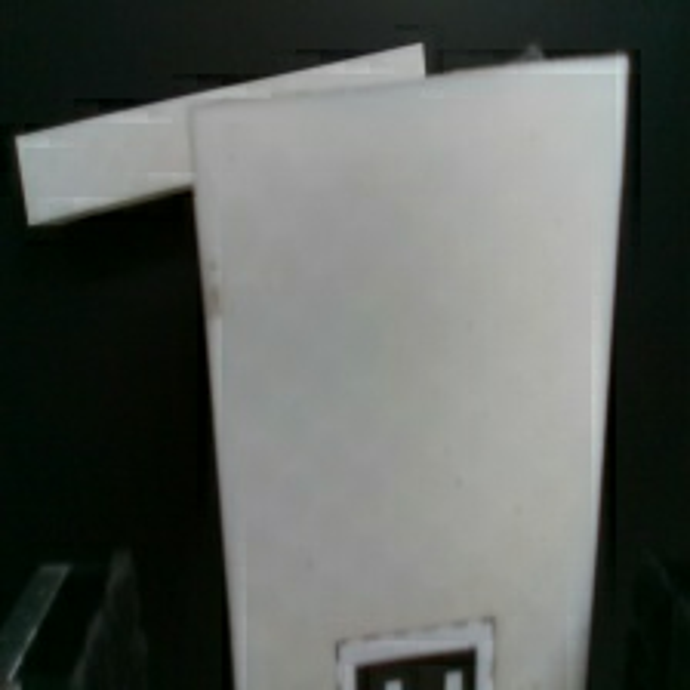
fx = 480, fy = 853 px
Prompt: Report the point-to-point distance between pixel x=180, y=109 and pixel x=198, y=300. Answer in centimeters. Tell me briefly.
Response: Looks like 5.6 cm.

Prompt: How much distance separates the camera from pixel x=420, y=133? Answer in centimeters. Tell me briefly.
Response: 6.3 cm from the camera.

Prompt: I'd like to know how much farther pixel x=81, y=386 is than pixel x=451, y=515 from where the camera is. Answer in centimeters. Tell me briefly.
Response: Roughly 16.1 cm farther from the camera.

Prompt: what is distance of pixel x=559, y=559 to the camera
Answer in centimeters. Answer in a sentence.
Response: The camera is 7.6 cm from pixel x=559, y=559.

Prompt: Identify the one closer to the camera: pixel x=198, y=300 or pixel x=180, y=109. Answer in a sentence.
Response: Pixel x=180, y=109 is closest.

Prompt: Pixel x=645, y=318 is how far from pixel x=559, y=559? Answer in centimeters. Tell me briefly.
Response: Around 24.1 cm.

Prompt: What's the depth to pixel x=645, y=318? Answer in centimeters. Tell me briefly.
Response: 27.4 cm, roughly.

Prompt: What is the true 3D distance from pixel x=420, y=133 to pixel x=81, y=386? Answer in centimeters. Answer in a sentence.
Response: I'd say 22.2 cm.

